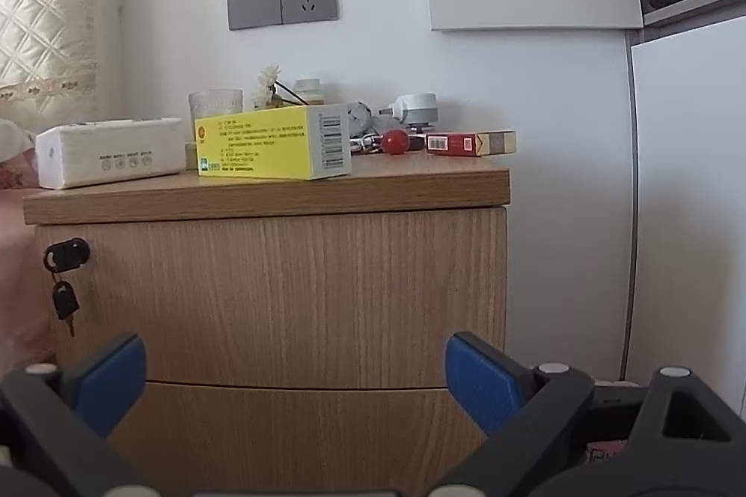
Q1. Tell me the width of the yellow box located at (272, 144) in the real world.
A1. 2 in

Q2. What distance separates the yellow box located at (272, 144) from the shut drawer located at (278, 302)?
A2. 5 in

